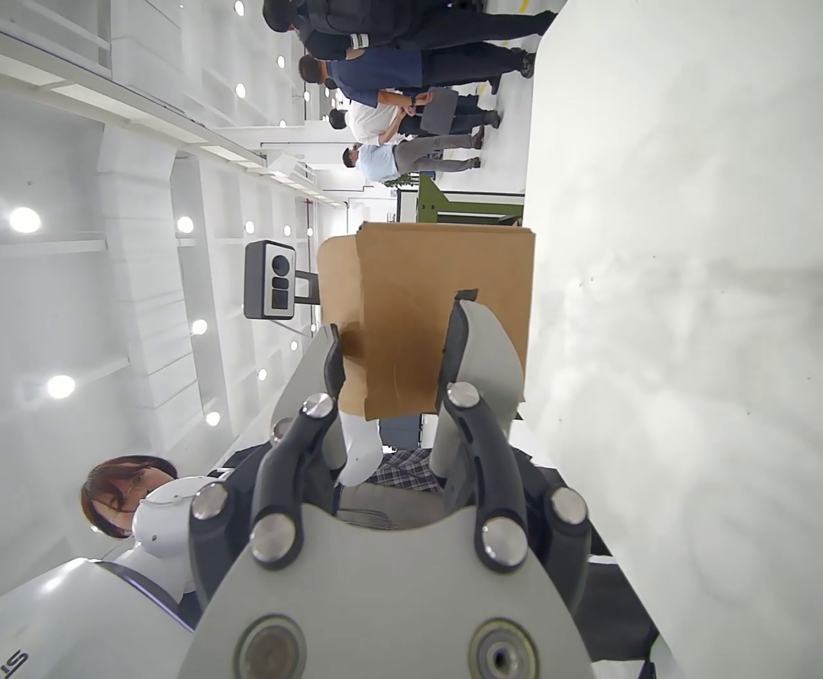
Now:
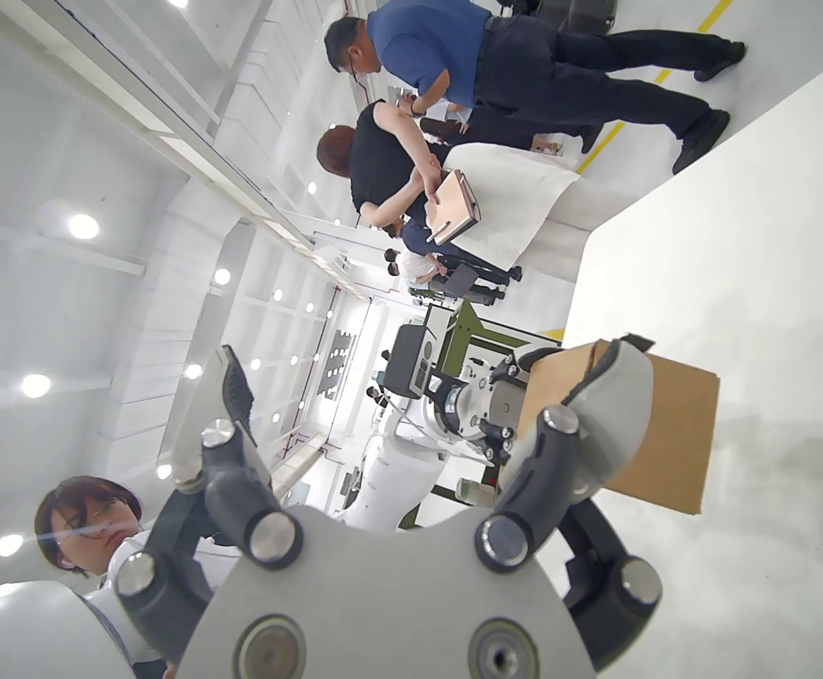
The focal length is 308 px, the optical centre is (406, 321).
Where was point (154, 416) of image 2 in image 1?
[183, 376]
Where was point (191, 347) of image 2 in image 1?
[187, 305]
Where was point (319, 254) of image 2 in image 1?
[275, 168]
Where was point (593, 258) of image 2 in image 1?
[546, 76]
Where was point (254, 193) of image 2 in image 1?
[178, 119]
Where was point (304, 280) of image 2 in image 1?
[270, 202]
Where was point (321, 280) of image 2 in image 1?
[288, 197]
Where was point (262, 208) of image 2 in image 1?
[193, 133]
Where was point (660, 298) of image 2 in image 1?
[619, 104]
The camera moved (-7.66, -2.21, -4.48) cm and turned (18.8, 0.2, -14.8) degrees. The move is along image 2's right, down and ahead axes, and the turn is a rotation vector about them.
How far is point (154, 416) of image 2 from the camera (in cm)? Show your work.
Match in image 1: (183, 376)
Lens distortion: too large to triangulate
Depth ≈ 368.9 cm
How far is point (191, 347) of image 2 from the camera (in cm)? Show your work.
Match in image 1: (187, 305)
Lens distortion: small
Without the rotation = (187, 305) rotated by (-18.8, -0.2, 14.8) degrees = (182, 350)
Disparity in x = 182 − 191 = -9 px, too small to triangulate
Depth ≈ 435.3 cm
